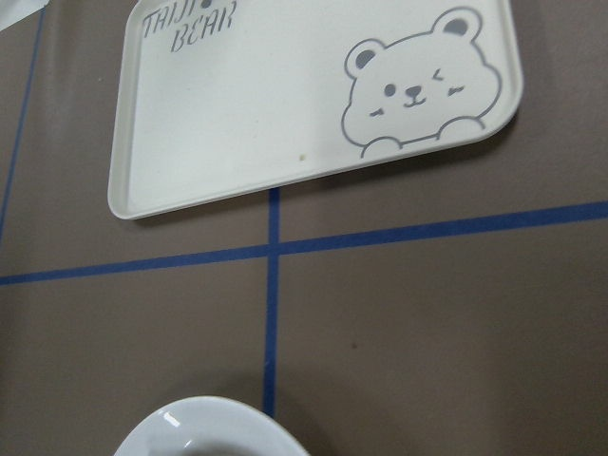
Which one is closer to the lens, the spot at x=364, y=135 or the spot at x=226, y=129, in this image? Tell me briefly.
The spot at x=364, y=135.
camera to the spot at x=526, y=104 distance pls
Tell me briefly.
I'd say 29.0 cm.
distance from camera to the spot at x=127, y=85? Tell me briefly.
About 48.4 cm from the camera.
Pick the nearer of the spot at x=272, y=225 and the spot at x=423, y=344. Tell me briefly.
Going with the spot at x=423, y=344.
